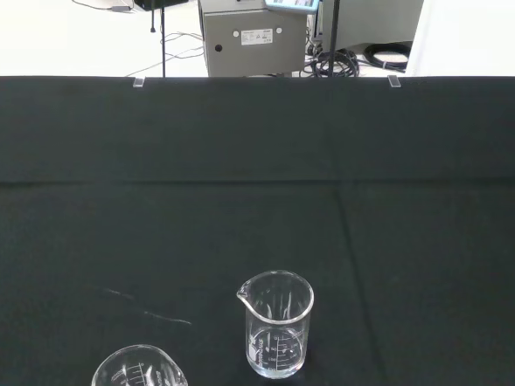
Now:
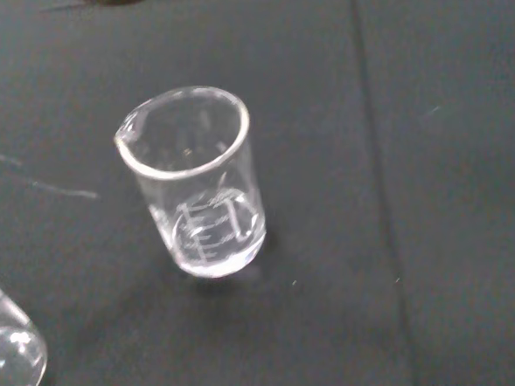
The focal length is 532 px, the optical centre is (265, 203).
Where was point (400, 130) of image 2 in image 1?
[376, 289]
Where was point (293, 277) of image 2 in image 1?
[325, 380]
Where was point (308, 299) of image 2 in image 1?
out of view
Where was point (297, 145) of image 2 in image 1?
[316, 294]
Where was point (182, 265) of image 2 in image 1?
[257, 371]
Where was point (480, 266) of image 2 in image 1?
[429, 376]
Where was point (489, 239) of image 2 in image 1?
[432, 360]
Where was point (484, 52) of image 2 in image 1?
[421, 241]
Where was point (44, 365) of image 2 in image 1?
out of view
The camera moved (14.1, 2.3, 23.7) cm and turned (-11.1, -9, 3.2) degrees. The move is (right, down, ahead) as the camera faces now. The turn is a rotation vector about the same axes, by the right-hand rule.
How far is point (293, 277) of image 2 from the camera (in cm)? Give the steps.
Same point in image 1: (325, 380)
Lens distortion: small
Corrected for the turn = (325, 380) rotated by (11.1, 9, -3.2) degrees = (414, 269)
Shift in x = 414 - 293 = 121 px
Pixels from centre = 414 - 265 = 149 px
Depth = (focal length * move right - pixels from centre * move ahead) / shift = (532 * 14.1 - 149 * 23.7) / 121 = (7501.2 - 3531.3) / 121 = 3969.9 / 121 = 32.8 cm
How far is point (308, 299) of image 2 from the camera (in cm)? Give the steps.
Same point in image 1: out of view, so can't triangulate
Depth by eye ≈ 31.6 cm
